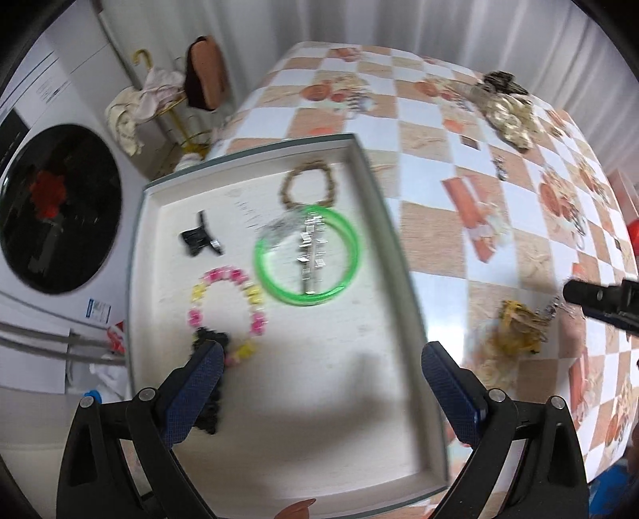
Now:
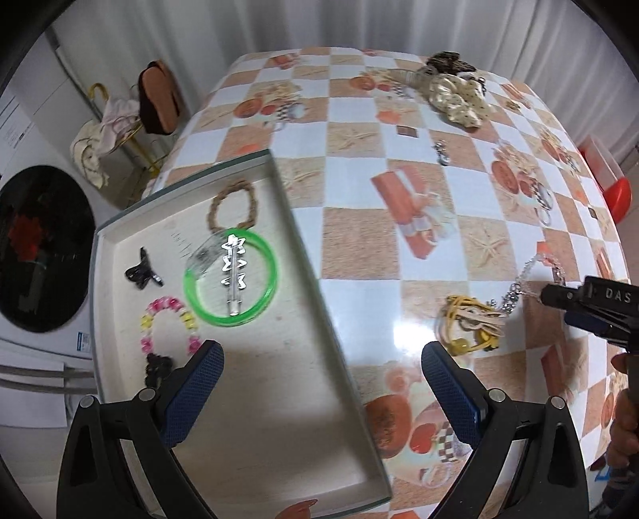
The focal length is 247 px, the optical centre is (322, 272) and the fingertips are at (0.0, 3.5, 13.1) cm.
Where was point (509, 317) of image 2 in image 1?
[548, 326]
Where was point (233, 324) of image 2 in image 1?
[306, 303]
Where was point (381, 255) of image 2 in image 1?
[450, 253]
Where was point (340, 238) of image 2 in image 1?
[415, 232]
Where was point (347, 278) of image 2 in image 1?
[421, 271]
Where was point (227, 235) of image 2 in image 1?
[307, 211]
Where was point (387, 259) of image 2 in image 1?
[455, 258]
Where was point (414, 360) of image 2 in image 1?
[472, 355]
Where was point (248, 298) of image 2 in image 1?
[326, 278]
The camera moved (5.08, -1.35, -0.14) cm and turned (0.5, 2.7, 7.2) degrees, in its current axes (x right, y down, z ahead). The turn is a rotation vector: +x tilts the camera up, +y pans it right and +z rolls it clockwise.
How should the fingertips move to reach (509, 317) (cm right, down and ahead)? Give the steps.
In image 1: (548, 326)
Lens distortion: too large to triangulate
Depth by eye ≈ 17.3 cm
Right of the camera ≈ 16.8 cm
Down from the camera ≈ 4.0 cm
From the fingertips = (right, down, depth) - fingertips = (16.8, 4.0, 17.3) - (0.0, 3.5, 13.1) = (16.8, 0.5, 4.2) cm
Between the fingers? no
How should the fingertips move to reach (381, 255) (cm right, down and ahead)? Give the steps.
In image 1: (450, 253)
Lens distortion: too large to triangulate
Depth by eye ≈ 19.8 cm
Right of the camera = (x - centre x) · depth / focal length = (381 - 322) · 19.8 / 247 = 4.7 cm
Down from the camera = (y - centre y) · depth / focal length = (255 - 272) · 19.8 / 247 = -1.4 cm
From the fingertips = (right, down, depth) - fingertips = (4.7, -1.4, 19.8) - (0.0, 3.5, 13.1) = (4.7, -4.9, 6.7) cm
Between the fingers? no
